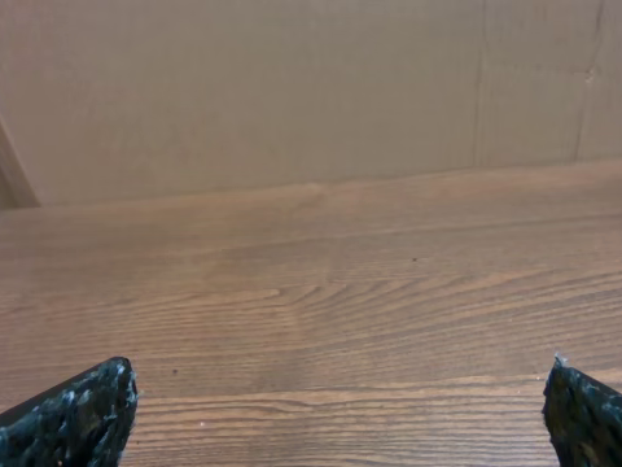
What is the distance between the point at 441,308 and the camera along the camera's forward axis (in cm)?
35.5

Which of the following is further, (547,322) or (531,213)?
(531,213)

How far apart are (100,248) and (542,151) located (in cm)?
60.7

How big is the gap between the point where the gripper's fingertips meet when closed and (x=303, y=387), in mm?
224

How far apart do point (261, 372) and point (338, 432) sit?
0.081 meters

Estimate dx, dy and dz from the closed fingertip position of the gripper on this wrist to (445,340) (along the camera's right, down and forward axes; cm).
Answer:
(9.8, 5.0, 22.7)

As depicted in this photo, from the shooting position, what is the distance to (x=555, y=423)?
87 mm

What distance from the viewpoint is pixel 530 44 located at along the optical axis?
0.516m

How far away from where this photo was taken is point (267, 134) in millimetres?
606

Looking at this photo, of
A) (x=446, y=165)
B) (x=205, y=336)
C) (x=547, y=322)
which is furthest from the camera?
(x=446, y=165)

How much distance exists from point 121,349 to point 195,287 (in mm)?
91

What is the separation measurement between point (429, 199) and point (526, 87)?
204mm

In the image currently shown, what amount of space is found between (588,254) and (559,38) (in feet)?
0.987

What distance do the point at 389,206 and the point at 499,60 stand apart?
9.50 inches

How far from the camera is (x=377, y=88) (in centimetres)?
56.1

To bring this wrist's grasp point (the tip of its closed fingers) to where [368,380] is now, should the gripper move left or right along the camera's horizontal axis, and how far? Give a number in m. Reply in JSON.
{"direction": "right", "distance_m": 0.034}

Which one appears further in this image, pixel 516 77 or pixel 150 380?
pixel 516 77

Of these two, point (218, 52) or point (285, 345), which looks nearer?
point (285, 345)

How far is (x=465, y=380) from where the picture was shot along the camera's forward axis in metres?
0.286

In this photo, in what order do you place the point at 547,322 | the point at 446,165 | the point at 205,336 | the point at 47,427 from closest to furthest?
the point at 47,427 → the point at 547,322 → the point at 205,336 → the point at 446,165

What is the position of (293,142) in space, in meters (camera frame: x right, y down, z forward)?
(-0.023, -0.130, 0.607)

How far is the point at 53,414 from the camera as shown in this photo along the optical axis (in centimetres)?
7.3

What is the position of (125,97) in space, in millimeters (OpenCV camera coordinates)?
(-254, -186, 601)

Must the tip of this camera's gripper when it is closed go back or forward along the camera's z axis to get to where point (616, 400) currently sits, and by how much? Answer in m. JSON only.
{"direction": "back", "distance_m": 0.025}

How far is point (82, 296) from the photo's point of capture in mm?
452

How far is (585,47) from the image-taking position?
0.510 metres

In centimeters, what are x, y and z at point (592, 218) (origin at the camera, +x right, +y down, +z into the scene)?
(31.2, -1.7, 43.9)
